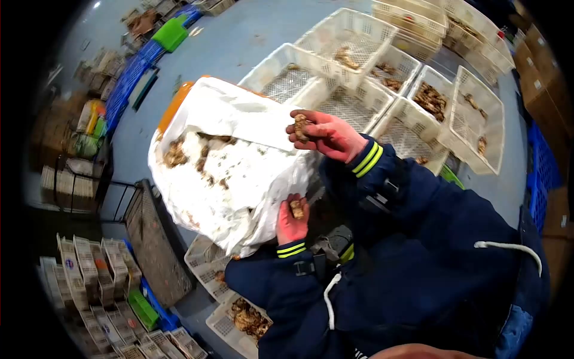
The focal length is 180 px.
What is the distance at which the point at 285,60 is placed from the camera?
0.980m

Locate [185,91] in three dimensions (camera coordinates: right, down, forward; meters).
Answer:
(-0.474, -0.363, 0.583)

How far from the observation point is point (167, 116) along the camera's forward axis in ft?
1.912

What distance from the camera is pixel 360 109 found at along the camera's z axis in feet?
3.038

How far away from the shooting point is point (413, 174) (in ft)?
0.978

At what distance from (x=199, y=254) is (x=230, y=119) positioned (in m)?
0.800

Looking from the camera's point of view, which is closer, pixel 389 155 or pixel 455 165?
pixel 389 155

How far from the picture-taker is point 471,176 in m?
0.736

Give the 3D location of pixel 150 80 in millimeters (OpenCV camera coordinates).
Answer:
(-1731, -1141, 1344)

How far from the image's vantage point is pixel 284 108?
50.3 centimetres

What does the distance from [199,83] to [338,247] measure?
3.164 feet

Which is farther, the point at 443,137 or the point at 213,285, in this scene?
the point at 213,285

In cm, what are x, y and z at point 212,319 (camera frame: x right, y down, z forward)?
(-40.1, 64.1, 58.4)

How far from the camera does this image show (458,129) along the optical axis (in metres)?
0.637

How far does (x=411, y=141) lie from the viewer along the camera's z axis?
839 mm

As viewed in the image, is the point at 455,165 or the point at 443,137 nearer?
the point at 443,137

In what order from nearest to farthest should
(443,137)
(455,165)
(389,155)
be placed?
(389,155), (443,137), (455,165)

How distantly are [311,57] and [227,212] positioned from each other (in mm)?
743

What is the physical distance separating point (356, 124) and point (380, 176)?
0.684 meters

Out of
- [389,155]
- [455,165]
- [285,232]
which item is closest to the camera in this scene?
[389,155]

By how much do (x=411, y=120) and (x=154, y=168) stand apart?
1214mm

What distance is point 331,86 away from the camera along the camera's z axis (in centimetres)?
93.6

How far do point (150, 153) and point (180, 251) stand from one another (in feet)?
1.996
